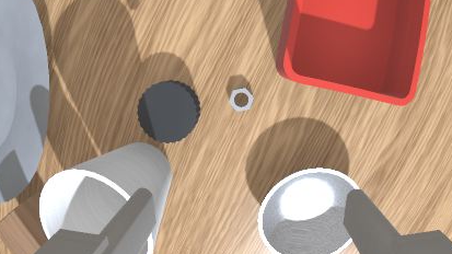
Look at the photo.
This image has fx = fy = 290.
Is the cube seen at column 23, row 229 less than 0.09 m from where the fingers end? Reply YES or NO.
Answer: NO
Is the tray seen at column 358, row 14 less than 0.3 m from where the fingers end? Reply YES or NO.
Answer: YES
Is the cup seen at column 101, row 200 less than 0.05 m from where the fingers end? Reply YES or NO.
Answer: NO
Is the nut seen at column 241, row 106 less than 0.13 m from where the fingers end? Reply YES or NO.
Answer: YES
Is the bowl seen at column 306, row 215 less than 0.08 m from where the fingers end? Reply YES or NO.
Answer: NO
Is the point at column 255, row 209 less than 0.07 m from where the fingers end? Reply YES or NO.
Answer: NO
